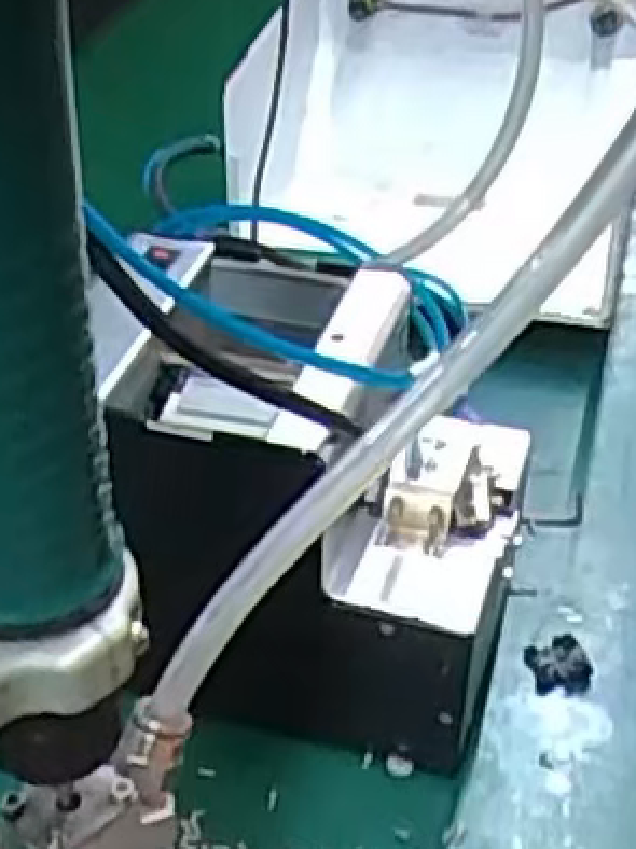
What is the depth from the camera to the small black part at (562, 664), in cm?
55.4
